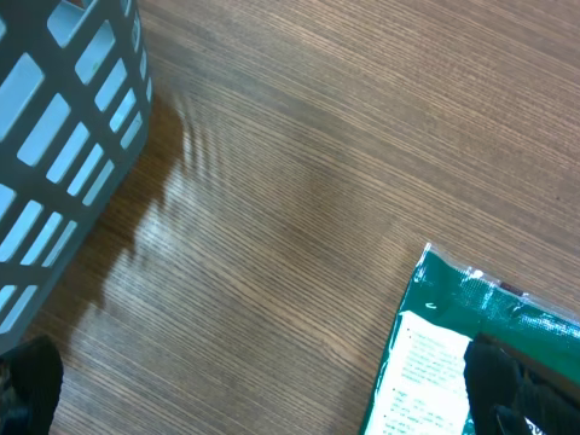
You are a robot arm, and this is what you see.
> right shift needed to reach the green packet?
Yes
> Suppose you drive the end effector forward by 300 mm. Would you still come up short of the green packet?
No
